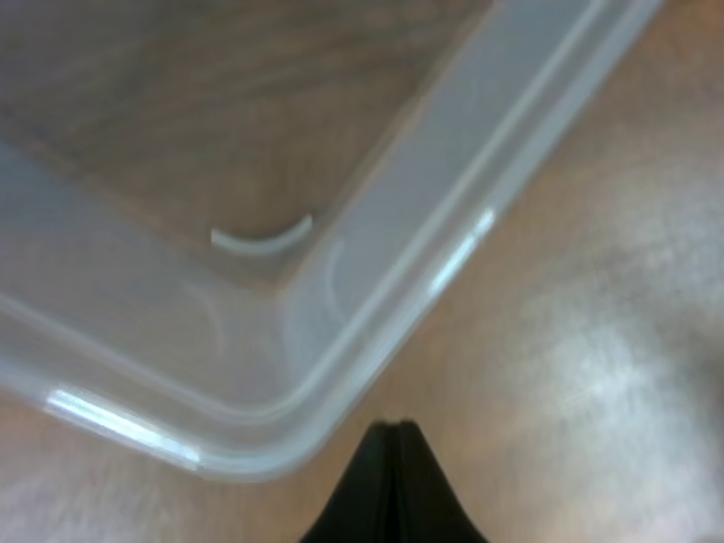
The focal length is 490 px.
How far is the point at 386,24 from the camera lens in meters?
0.183

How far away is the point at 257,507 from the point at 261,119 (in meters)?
0.163

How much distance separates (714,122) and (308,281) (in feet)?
0.632

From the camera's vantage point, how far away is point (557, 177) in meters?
0.203

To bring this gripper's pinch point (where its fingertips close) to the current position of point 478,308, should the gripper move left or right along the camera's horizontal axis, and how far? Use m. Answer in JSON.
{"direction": "right", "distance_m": 0.045}

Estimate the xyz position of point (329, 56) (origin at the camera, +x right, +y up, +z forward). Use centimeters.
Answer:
(-1.2, 8.0, 18.3)

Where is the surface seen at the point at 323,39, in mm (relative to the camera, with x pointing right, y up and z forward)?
(-14, 85, 182)

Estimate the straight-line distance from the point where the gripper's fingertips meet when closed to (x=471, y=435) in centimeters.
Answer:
14.2

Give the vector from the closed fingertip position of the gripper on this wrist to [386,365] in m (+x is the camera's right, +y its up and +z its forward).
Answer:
(0.005, -0.007, 0.116)

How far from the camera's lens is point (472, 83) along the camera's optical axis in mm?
191

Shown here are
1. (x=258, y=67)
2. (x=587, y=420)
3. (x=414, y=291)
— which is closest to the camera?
(x=258, y=67)

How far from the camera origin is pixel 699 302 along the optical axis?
22.5cm

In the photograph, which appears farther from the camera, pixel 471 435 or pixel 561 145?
pixel 471 435

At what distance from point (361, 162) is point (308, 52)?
0.044 metres

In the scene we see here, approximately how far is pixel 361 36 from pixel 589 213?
120 mm

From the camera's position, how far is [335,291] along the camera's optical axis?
20.2cm

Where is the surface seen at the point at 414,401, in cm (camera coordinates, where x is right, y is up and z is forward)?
(2.3, -5.8, 21.6)

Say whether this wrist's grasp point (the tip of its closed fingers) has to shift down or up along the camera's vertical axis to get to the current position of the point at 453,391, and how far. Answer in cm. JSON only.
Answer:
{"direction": "down", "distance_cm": 2.0}

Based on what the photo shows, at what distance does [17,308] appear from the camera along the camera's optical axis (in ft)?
0.617

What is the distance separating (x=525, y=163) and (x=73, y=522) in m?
0.238

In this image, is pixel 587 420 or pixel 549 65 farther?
pixel 587 420

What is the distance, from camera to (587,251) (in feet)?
0.695

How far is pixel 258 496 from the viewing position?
0.216 m

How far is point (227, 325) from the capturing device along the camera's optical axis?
0.199m

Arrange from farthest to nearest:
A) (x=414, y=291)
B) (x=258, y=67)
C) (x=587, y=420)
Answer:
(x=587, y=420)
(x=414, y=291)
(x=258, y=67)

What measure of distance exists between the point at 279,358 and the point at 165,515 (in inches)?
3.32

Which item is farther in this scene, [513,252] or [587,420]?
[587,420]
